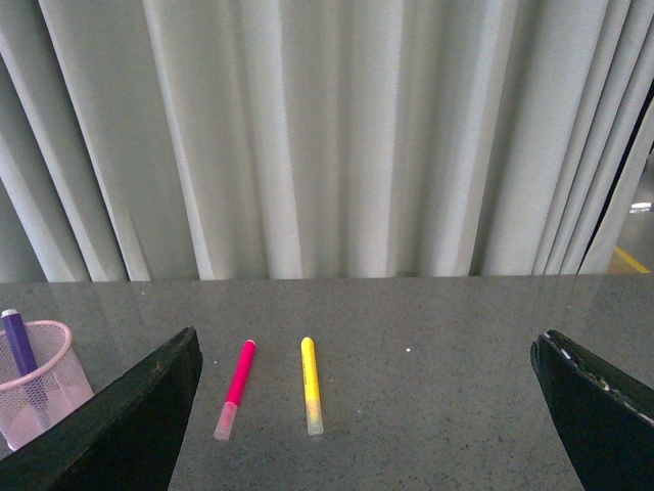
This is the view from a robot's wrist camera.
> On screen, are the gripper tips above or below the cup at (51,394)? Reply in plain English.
The gripper tips appear above the cup at (51,394) in the picture.
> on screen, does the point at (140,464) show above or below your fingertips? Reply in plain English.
The point at (140,464) appears below the fingertips in the picture.
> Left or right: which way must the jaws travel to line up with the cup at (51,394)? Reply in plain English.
Horizontally, the cup at (51,394) is offset from the gripper to the left.
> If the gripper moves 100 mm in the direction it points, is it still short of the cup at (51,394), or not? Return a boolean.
True
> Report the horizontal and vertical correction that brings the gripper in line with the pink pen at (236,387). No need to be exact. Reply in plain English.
To center the pink pen at (236,387) on the tool axis, the gripper moves 109 mm left and 286 mm down.
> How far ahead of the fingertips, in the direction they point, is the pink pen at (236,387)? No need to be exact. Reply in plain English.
Along the tool axis, the pink pen at (236,387) sits beyond the tool tip by 237 mm.
